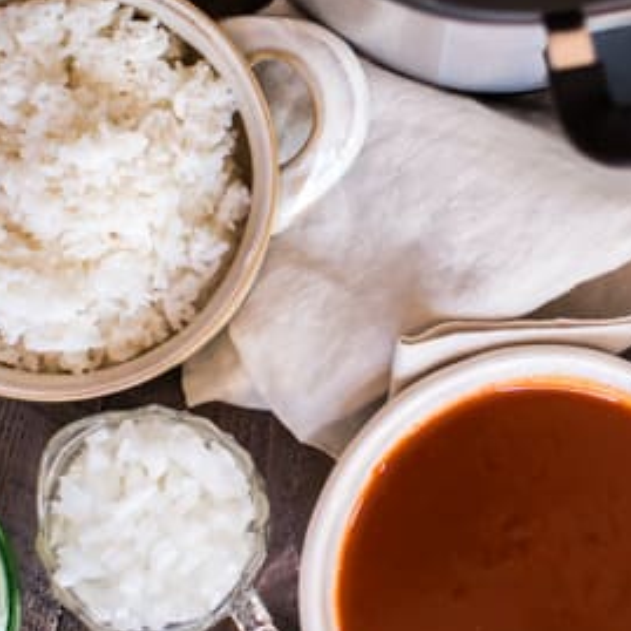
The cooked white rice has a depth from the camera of 0.812m.
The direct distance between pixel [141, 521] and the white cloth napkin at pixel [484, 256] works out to 0.156m.
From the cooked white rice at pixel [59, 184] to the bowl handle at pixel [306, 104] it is 0.101m.
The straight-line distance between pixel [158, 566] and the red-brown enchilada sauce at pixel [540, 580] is 0.138m.
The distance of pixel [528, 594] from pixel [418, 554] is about 0.043m.
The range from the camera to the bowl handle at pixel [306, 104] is 0.868m.
